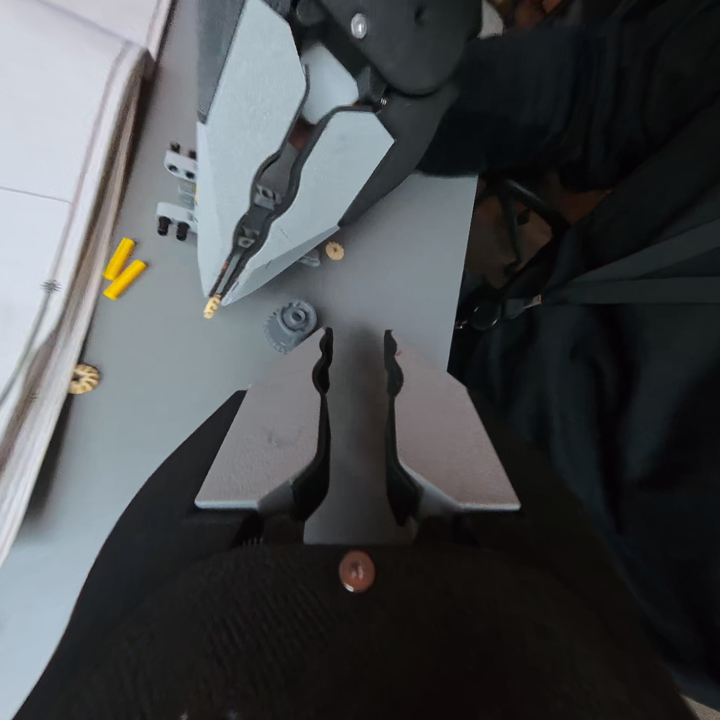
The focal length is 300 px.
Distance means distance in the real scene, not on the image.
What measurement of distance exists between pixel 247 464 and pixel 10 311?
0.133m

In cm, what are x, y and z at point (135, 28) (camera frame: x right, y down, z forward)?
(-13.7, -20.2, 18.4)

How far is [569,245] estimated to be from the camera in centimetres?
26.7

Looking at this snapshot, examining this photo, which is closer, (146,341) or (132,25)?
(146,341)

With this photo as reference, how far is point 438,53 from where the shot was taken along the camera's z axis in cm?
11.3

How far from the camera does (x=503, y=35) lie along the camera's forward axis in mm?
247

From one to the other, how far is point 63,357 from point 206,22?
13.4cm

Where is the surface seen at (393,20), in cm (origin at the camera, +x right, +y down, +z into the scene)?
(1.2, -11.8, 10.5)

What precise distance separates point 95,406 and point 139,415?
17 mm

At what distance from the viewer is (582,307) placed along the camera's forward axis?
23.5 cm

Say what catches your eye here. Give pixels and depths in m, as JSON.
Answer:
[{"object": "light grey subassembly", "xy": [177, 213], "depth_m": 0.153}, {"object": "larger tan gear", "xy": [83, 378], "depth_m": 0.130}, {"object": "grey table", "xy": [163, 389], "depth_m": 0.143}]

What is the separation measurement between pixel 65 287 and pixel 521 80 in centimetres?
34.4

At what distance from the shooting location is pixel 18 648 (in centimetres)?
10.5

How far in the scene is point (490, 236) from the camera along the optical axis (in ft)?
4.644

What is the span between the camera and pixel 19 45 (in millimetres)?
145

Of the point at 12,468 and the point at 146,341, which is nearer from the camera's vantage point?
the point at 12,468

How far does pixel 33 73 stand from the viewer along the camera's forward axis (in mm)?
144

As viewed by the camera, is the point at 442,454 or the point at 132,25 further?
the point at 132,25
